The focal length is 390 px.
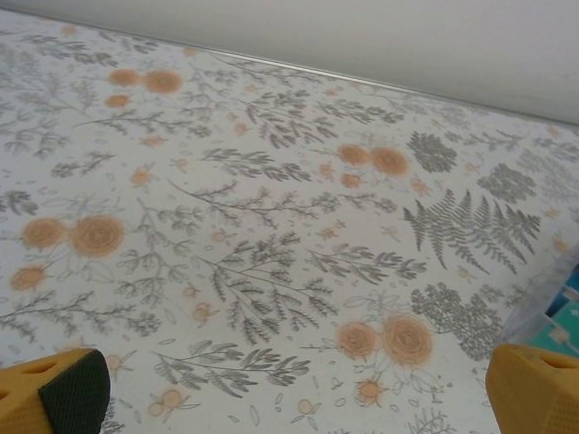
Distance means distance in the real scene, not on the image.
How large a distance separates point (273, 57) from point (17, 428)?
1.807ft

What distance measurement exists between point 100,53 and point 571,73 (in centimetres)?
60.9

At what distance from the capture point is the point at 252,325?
29.6cm

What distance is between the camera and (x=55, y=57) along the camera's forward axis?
0.427 meters

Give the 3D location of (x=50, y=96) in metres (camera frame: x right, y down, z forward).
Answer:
(-0.241, -0.122, 0.392)

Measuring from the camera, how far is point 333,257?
0.343m

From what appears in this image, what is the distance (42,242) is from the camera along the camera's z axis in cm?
30.3

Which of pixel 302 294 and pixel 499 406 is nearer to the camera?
pixel 499 406

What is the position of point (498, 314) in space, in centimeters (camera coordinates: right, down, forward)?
(18.2, 8.5, 33.9)

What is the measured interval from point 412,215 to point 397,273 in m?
0.072

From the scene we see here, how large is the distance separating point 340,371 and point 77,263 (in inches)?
8.49

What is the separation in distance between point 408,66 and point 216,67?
267 mm

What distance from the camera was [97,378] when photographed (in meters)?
0.090

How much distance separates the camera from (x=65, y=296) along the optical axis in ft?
0.930

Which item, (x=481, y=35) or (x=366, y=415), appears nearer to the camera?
(x=366, y=415)

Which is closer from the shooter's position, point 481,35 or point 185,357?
point 185,357

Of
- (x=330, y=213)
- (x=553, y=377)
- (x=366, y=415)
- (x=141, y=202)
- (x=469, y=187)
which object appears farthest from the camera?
(x=469, y=187)

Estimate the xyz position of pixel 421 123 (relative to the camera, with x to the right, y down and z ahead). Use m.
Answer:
(0.159, -0.113, 0.473)

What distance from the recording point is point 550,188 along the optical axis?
0.448 metres

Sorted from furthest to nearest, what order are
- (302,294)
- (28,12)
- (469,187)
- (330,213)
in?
1. (28,12)
2. (469,187)
3. (330,213)
4. (302,294)

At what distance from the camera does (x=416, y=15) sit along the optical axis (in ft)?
1.611

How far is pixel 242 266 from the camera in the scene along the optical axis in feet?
1.058

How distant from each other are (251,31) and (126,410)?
0.465 metres
